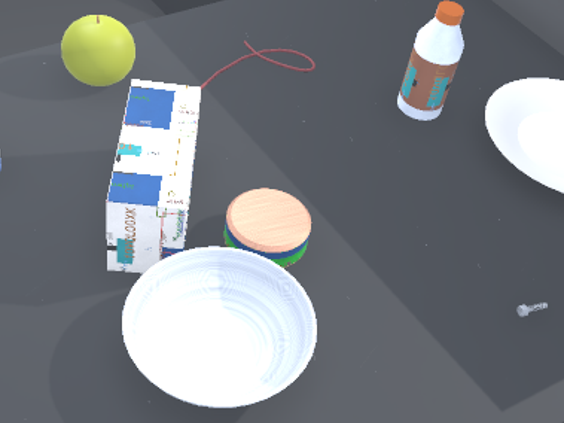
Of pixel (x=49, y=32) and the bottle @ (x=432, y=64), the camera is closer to the bottle @ (x=432, y=64).
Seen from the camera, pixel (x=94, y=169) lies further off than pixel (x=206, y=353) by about 141 mm.
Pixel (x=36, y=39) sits 2252 mm from the camera.
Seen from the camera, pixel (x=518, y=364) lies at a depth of 807 mm.
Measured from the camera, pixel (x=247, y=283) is 802 mm away.
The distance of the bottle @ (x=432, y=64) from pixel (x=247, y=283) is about 361 mm.
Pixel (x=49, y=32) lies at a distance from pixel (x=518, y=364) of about 1805 mm.
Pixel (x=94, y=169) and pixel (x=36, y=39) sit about 1474 mm from each other.
